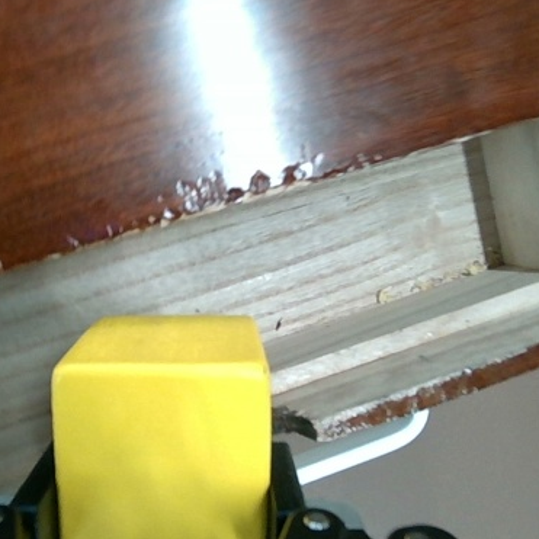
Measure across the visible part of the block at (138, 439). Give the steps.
Physical size ≈ 5.2 cm
Opposite edges: (53, 441), (271, 438)
Size in pixels = √((271 - 53)² + (441 - 438)²) = 218 px
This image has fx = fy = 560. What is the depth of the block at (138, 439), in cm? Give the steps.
Distance = focal length × physical size / size in pixels = 560 × 5.2 / 218 = 13.4 cm
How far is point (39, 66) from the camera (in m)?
0.147
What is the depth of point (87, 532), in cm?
13.5
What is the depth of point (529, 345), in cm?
20.7
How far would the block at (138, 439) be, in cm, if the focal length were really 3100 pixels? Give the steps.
Distance = focal length × physical size / size in pixels = 3100 × 5.2 / 218 = 73.9 cm
